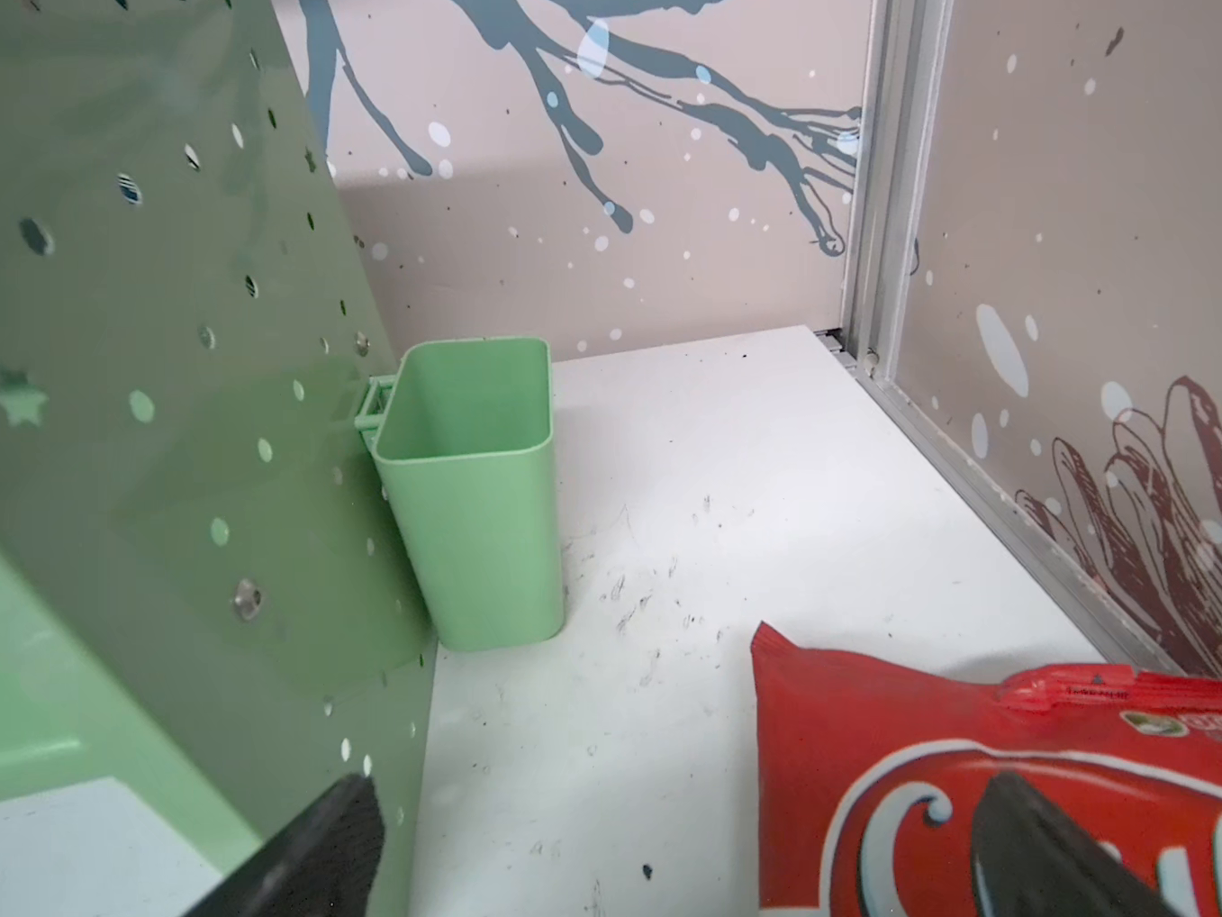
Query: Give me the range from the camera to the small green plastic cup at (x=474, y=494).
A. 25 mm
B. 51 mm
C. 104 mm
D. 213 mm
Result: D
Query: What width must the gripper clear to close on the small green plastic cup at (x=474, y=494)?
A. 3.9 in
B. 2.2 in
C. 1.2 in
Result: B
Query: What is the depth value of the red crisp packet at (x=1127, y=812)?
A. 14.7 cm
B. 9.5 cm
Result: A
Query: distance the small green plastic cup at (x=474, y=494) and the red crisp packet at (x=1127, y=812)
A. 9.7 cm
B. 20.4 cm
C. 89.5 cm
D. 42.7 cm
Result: B
